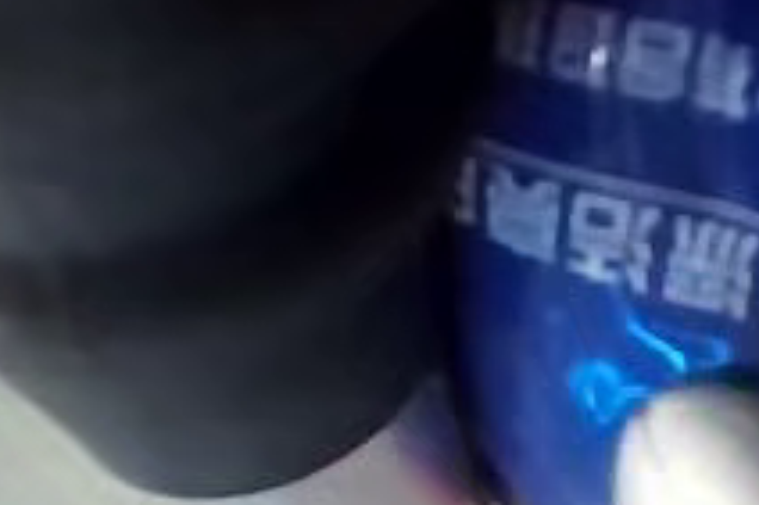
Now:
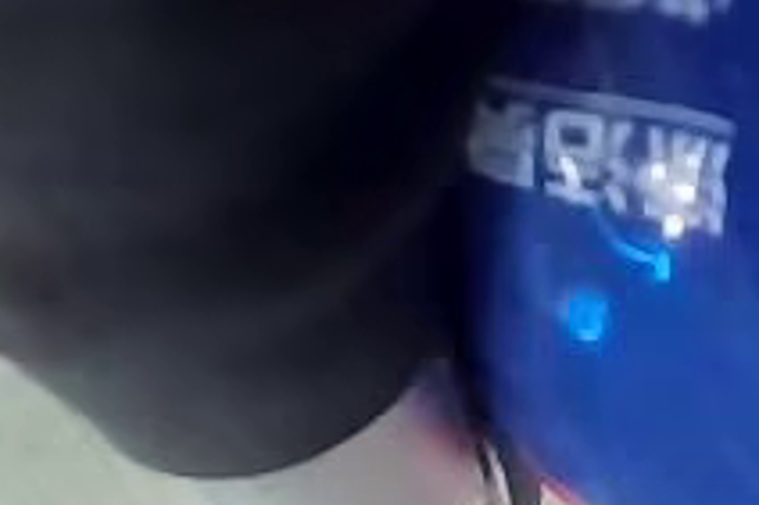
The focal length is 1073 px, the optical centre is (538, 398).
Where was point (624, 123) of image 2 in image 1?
moved
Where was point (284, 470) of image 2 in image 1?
on the gripper
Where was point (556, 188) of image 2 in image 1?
moved
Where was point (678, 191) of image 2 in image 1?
moved
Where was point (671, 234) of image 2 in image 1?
moved
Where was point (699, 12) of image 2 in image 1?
moved
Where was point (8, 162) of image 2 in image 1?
on the gripper
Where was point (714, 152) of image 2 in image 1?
moved
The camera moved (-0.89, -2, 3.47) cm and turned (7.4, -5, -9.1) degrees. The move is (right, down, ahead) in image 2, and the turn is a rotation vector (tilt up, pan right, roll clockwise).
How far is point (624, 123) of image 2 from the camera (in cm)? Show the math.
In image 1: it moved, so can't triangulate
Depth ≈ 7.2 cm
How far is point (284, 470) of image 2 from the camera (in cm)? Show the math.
In image 1: it moves with the camera, so can't triangulate
Depth ≈ 8.4 cm
